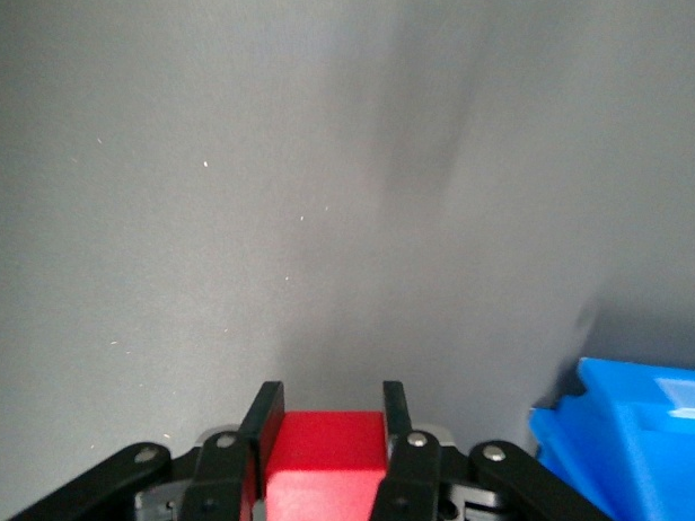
Prompt: What depth does the camera see the red cube located at (324,465) at? Reply in plain English.
Response: The distance from the camera to the red cube located at (324,465) is 12.4 cm.

Prompt: What depth does the camera see the spot at (346,499) at? Reply in plain English.
Response: The distance from the camera to the spot at (346,499) is 12.2 cm.

Prompt: What depth does the camera see the spot at (208,443) at? Reply in plain English.
Response: The distance from the camera to the spot at (208,443) is 11.7 cm.

Prompt: What depth does the camera see the spot at (687,106) at? Reply in plain English.
Response: The distance from the camera to the spot at (687,106) is 29.2 cm.

